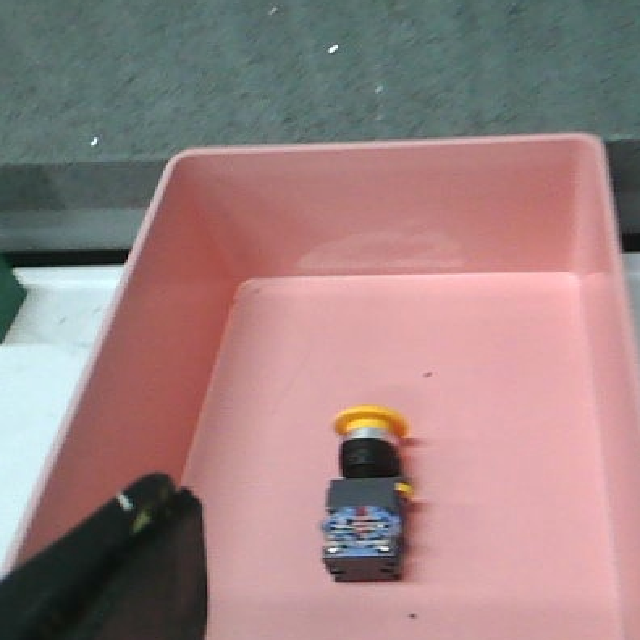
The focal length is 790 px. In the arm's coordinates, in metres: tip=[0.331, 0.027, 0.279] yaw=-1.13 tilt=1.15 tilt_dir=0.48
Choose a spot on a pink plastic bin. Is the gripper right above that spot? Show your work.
Pink plastic bin: at (430, 278)
Spot straight below the gripper: below the image
Error right in the image ≈ -0.031 m
Error up in the image ≈ 0.310 m
Image right, in the arm's axes = (cos(yaw), sin(yaw)) = (cos(-1.13), sin(-1.13)) = (0.427, -0.904)
Image up, in the arm's axes = (-sin(yaw), cos(yaw)) = (0.904, 0.427)
Move = error right × image right + error up × image up = -0.031 × (0.427, -0.904) + 0.310 × (0.904, 0.427) = (0.267, 0.160) m
Goal = tip + move = (0.331, 0.027) + (0.267, 0.160) = (0.598, 0.187) m
Length of the move = √(0.267² + 0.160²) = 0.311 m
Lined up (within 0.02 m)? 0.311 ≥ 0.02, so no
